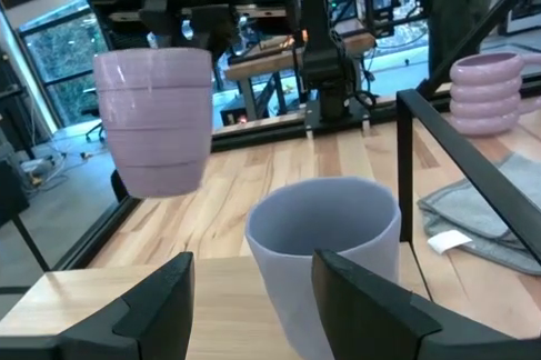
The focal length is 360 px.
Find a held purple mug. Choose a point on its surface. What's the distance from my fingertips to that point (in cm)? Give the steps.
Where the fingertips would meet: pixel (251, 266), depth ~ 11.0 cm
Held purple mug: pixel (154, 117), depth ~ 23.9 cm
Forward = object depth - fingertip depth = 23.9 - 11.0 = 12.9 cm
Right of the fingertips ~ -5.2 cm
Down from the fingertips ~ -7.6 cm
Straight-line distance = sqrt(forward**2 + right**2 + down**2) = sqrt(12.9**2 + (-5.2)**2 + (-7.6)**2) = 15.8 cm
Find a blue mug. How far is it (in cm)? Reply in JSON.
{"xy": [290, 291], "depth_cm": 20.1}
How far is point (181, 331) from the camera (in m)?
0.086
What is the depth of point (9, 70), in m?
3.987
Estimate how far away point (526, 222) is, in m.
0.108
